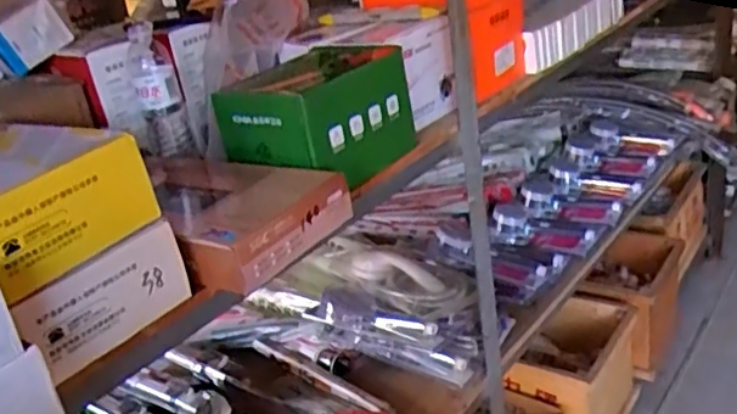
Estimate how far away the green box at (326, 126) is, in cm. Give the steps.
Opposite edges: (215, 117), (413, 117)
Real span ≈ 26.2 cm
Apparent span = 413 - 215 = 198 px
Focal length ≈ 720 px
Depth = focal length · real span / apparent span = 720 · 26.2 / 198 = 95.3 cm
